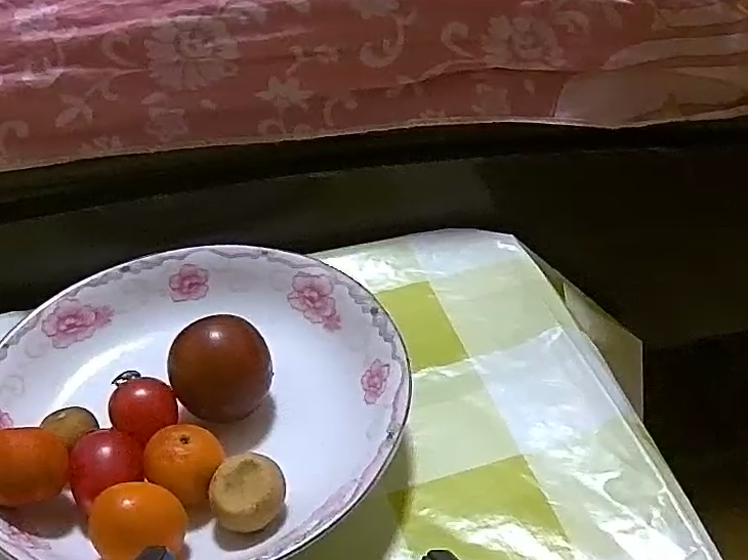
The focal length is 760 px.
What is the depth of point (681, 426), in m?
0.653
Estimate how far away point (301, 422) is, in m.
0.308
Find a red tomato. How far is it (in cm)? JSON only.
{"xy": [105, 457], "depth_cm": 27.5}
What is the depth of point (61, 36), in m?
0.328
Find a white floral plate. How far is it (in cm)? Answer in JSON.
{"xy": [333, 416], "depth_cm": 30.4}
